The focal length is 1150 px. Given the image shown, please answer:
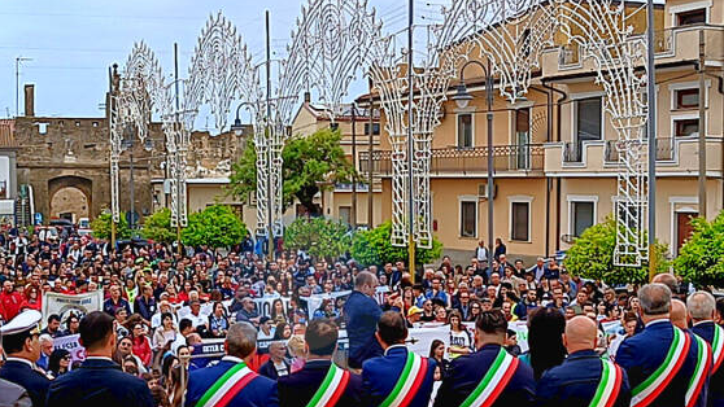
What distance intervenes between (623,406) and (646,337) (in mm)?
520

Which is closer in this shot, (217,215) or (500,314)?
(500,314)

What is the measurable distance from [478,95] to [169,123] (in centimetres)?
945

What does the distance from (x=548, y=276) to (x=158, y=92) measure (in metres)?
14.8

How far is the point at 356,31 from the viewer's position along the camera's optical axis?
20.1 meters

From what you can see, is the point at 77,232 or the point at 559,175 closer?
the point at 559,175

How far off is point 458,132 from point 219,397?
30.6 metres

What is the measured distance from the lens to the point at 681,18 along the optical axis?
90.6ft

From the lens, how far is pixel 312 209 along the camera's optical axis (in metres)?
41.4

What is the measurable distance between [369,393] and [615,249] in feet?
37.5

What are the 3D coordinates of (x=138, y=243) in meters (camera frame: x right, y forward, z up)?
(-6.30, 32.10, -1.11)

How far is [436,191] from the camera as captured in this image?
3637 centimetres

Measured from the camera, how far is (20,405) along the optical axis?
199 inches

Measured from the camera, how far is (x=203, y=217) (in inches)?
1096

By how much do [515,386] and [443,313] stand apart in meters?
8.03

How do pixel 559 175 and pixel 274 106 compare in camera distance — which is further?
pixel 559 175

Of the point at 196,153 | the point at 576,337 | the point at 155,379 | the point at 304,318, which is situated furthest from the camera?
the point at 196,153

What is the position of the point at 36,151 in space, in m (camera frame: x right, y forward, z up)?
(-16.26, 57.00, 2.63)

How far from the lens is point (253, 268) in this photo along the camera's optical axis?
71.5 feet

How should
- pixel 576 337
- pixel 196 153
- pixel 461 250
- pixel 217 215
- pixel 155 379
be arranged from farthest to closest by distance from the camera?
1. pixel 196 153
2. pixel 461 250
3. pixel 217 215
4. pixel 155 379
5. pixel 576 337

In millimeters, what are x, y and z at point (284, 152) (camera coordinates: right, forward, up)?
(-2614, 38849, 1727)

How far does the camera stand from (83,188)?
57.9 meters

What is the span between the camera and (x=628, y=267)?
1645 centimetres
